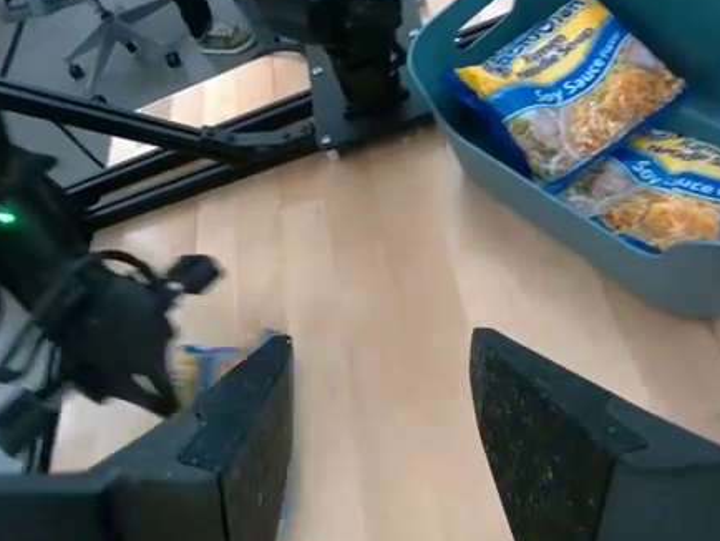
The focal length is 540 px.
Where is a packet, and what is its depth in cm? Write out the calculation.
Pixel: (571, 85)
Edge pixels: (493, 139), (627, 33)
Size in the image = √((627 - 493)² + (139 - 33)²) = 171 px
True size ≈ 11.8 cm
Depth = focal length · true size / size in the image = 540 · 11.8 / 171 = 37.3 cm
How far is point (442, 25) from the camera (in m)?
0.41
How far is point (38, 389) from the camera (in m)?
0.33
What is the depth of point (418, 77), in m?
0.39
